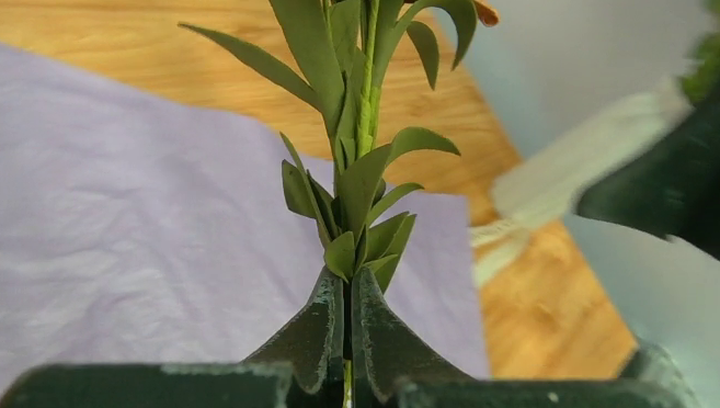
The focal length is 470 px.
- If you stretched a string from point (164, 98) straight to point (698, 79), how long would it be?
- Straight line: 49.1 cm.
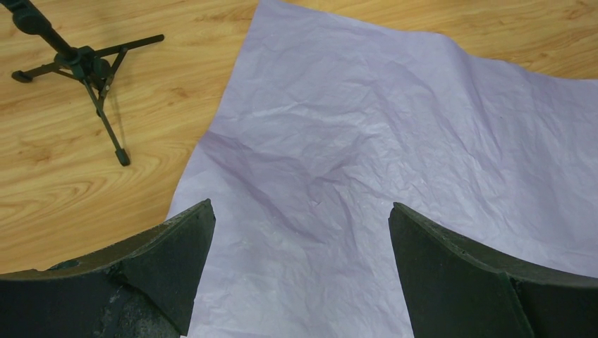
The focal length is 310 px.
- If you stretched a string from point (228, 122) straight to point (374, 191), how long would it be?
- Straight line: 21.0 cm.
